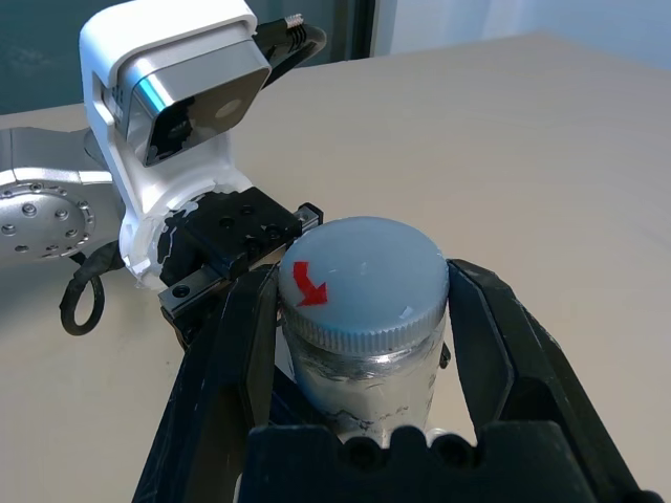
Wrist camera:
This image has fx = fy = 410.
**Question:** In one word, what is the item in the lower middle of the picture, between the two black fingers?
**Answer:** Jar

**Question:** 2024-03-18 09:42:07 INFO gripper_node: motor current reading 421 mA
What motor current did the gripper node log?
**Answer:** The gripper node logged a motor current of 421 mA.

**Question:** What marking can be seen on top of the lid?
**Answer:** A red curved arrow

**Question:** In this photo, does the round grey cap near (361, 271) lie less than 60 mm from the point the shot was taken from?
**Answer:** no

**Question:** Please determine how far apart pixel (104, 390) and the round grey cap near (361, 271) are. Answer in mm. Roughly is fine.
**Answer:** 229 mm

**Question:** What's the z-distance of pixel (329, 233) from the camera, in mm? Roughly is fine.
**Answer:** 132 mm

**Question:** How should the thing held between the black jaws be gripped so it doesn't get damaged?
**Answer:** Gently but firmly, around its sides

